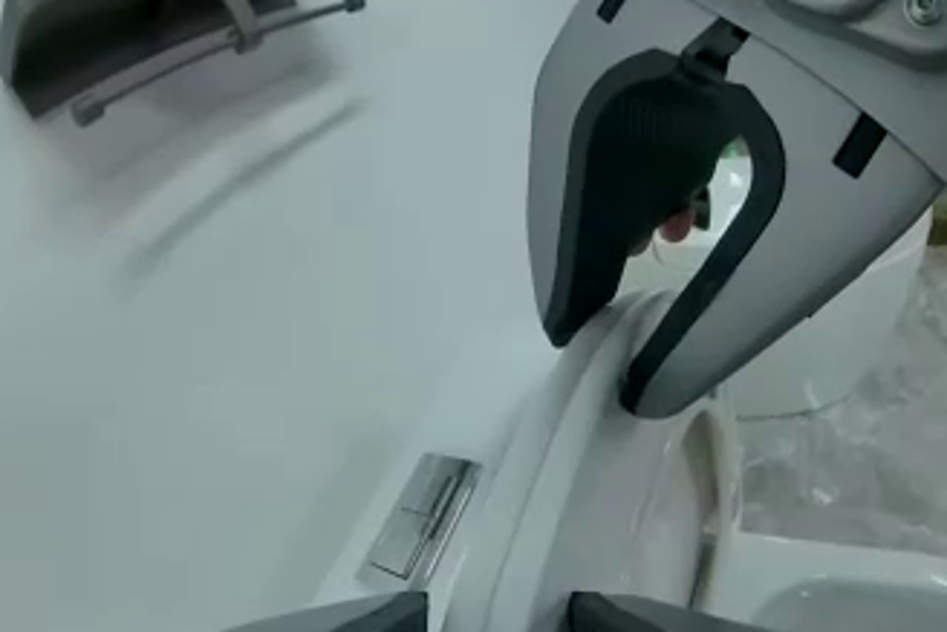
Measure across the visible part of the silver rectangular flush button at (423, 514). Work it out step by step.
Physical span ≈ 7.7 cm
Endpoints: (392, 579), (451, 456)
Apparent span = √((451 − 392)² + (579 − 456)²) = 136 px
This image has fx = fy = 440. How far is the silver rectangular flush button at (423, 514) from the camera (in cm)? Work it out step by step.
Distance = focal length × physical span ÷ apparent span = 440 × 7.7 ÷ 136 = 24.9 cm
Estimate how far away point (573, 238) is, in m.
0.127
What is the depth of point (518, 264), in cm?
67.1
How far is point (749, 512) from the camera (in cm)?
84.8
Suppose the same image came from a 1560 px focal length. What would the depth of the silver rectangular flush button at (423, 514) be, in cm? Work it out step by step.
Distance = focal length × physical span ÷ apparent span = 1560 × 7.7 ÷ 136 = 88.3 cm
